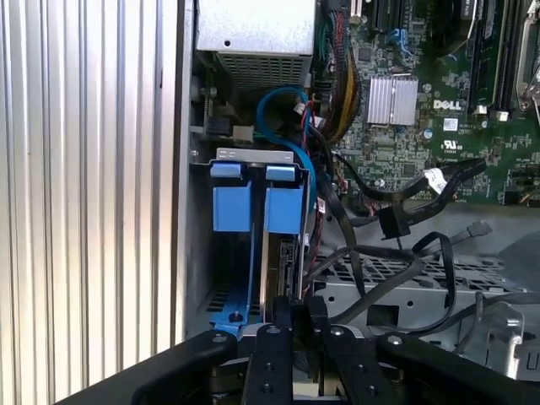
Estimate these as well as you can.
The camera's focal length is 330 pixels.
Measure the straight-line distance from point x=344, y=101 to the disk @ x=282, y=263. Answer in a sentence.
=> They're about 12.7 cm apart.
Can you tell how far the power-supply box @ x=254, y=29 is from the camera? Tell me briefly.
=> Somewhere near 17.4 cm.
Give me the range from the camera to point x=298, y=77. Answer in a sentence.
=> That's 21.4 cm.
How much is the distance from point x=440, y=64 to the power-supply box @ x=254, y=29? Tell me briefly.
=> roughly 21.9 cm
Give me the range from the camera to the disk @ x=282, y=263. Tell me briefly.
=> 20.2 cm, roughly.
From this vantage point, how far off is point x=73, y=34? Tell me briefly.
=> Close to 34.3 cm.
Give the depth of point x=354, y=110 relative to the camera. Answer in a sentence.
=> Its depth is about 24.6 cm.
